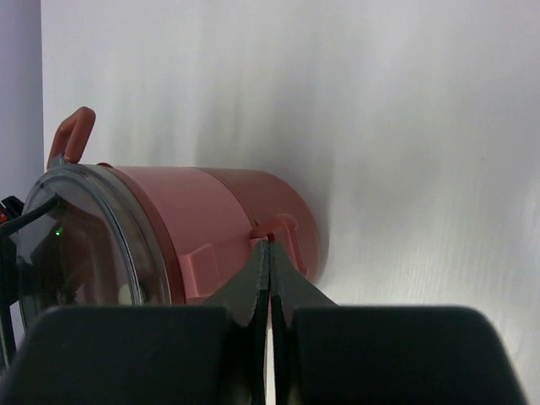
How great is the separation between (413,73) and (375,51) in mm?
34

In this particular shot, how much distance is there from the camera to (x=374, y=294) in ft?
0.88

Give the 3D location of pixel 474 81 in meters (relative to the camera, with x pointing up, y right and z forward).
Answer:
(0.082, 0.133, 0.216)

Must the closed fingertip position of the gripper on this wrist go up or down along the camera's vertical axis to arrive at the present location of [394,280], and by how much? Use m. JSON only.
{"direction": "down", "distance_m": 0.039}

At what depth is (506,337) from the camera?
21.8cm

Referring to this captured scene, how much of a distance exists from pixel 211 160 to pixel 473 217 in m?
0.25

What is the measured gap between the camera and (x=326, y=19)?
27.0 cm

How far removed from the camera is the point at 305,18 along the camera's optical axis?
0.918ft

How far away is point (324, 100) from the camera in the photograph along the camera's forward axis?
278mm

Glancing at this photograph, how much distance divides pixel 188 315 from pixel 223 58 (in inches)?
13.60

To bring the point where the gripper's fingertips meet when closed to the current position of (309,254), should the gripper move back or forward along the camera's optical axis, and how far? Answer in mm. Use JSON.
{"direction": "forward", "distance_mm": 110}

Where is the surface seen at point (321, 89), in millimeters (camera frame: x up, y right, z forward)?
(98, 41, 278)

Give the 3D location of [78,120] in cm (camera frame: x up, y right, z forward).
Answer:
(5.0, -11.3, 19.0)

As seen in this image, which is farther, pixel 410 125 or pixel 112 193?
pixel 410 125

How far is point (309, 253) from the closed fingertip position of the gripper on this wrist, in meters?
0.12

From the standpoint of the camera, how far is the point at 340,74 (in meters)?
0.27

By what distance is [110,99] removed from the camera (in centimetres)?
45.9

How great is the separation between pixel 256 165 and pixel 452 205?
0.17m

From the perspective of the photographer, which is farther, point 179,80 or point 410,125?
point 179,80

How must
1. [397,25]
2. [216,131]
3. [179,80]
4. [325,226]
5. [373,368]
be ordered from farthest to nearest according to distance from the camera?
[179,80]
[216,131]
[325,226]
[397,25]
[373,368]

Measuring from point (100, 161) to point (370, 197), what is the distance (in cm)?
40.7

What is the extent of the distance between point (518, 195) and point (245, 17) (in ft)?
0.90

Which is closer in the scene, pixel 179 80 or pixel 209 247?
pixel 209 247

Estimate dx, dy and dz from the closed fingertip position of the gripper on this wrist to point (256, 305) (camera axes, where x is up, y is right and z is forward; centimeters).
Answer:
(-0.4, -0.2, -7.1)

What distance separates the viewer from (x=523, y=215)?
0.21 metres

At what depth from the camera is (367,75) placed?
10.05 inches

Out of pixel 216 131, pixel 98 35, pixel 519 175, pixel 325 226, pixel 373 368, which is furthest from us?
pixel 98 35
